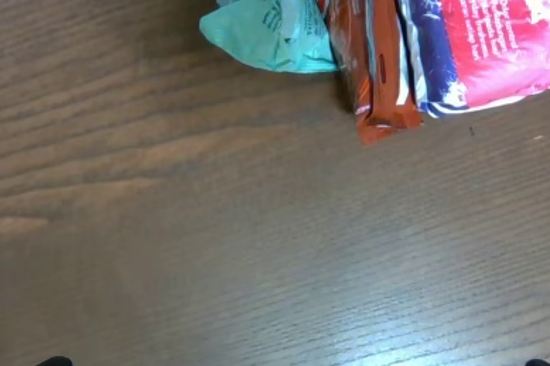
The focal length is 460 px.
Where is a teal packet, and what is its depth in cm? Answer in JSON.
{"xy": [265, 26], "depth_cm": 22.4}
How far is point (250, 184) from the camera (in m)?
0.270
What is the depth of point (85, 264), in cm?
27.8
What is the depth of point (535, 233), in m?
0.264
